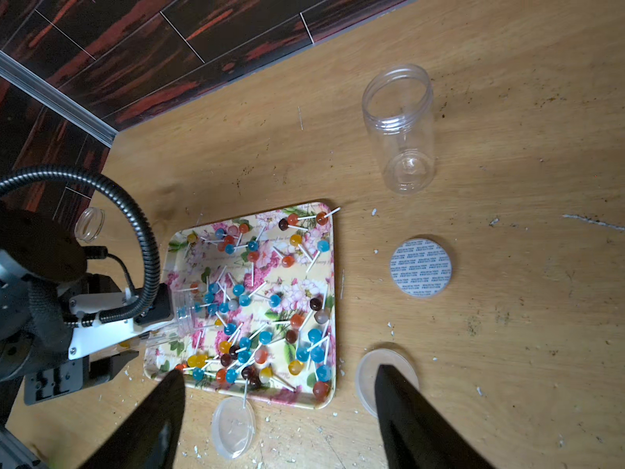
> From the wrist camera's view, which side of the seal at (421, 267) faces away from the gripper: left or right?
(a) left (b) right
(b)
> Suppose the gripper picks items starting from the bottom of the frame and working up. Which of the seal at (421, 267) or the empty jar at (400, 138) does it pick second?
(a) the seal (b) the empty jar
(b)
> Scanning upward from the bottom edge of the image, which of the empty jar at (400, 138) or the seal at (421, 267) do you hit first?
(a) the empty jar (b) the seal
(b)
